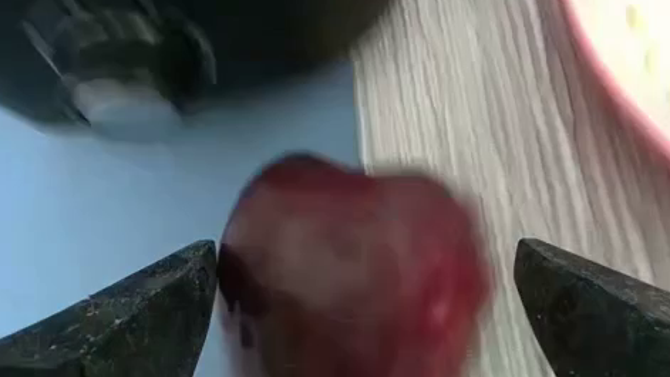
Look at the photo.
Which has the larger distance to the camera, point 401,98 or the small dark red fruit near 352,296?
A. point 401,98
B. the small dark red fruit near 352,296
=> A.
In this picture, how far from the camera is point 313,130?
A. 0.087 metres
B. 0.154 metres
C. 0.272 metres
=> B.
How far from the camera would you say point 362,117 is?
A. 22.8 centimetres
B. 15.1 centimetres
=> B.
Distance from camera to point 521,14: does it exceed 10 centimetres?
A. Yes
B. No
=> A.
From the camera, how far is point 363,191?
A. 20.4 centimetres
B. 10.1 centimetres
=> B.
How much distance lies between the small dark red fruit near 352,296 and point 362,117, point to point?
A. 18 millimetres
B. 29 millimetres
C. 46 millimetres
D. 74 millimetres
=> D.
